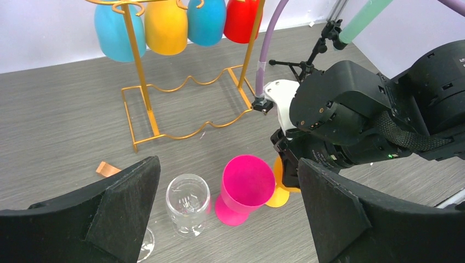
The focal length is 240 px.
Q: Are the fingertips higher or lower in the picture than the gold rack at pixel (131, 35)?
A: Lower.
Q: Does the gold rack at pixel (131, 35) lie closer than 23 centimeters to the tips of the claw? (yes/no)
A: No.
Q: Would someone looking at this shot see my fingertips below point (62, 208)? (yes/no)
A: No.
